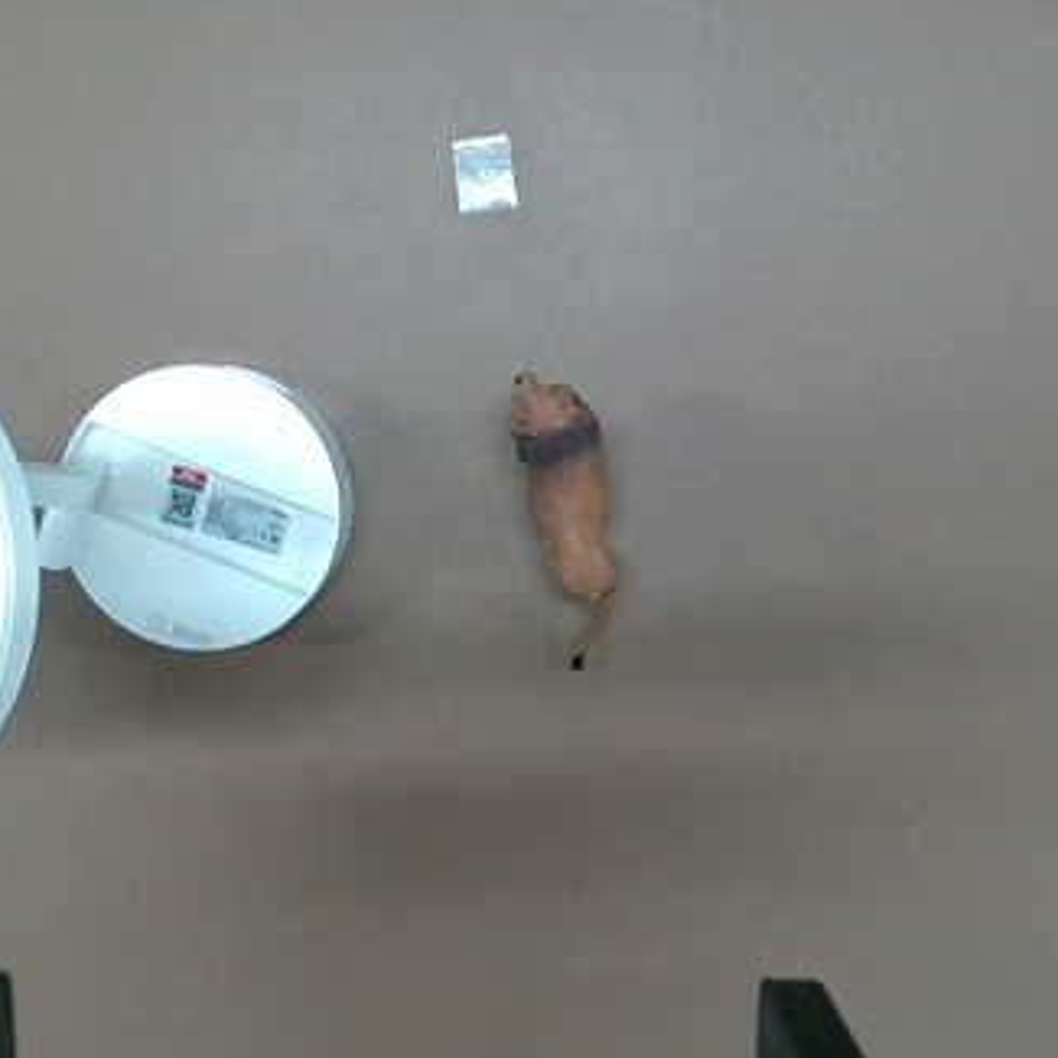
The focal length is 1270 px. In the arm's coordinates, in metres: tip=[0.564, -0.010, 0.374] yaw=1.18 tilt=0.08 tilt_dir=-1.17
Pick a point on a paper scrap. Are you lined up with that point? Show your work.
Paper scrap: pixel (483, 174)
Going straight down, the gripper lands at: (496, 542)
Offset right in the image ≈ -0.003 m
Offset up in the image ≈ 0.154 m
Image right, in the arm's axes = (cos(yaw), sin(yaw)) = (cos(1.18), sin(1.18)) = (0.381, 0.925)
Image up, in the arm's axes = (-sin(yaw), cos(yaw)) = (-0.925, 0.381)
Move = offset right · image right + offset up · image up = -0.003 · (0.381, 0.925) + 0.154 · (-0.925, 0.381) = (-0.144, 0.056) m
Goal = tip + move = (0.564, -0.010) + (-0.144, 0.056) = (0.420, 0.046) m
Distance to move = √((-0.144)² + 0.056²) = 0.155 m
Lined up (within 0.02 m)? 0.155 ≥ 0.02, so no
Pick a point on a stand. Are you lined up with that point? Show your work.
Stand: pixel (203, 506)
Going straight down, the gripper lands at: (496, 542)
Offset right in the image ≈ -0.119 m
Offset up in the image ≈ 0.021 m
Image right, in the arm's axes = (cos(yaw), sin(yaw)) = (cos(1.18), sin(1.18)) = (0.381, 0.925)
Image up, in the arm's axes = (-sin(yaw), cos(yaw)) = (-0.925, 0.381)
Move = offset right · image right + offset up · image up = -0.119 · (0.381, 0.925) + 0.021 · (-0.925, 0.381) = (-0.065, -0.102) m
Goal = tip + move = (0.564, -0.010) + (-0.065, -0.102) = (0.499, -0.112) m
Distance to move = √((-0.065)² + (-0.102)²) = 0.121 m
Lined up (within 0.02 m)? 0.121 ≥ 0.02, so no
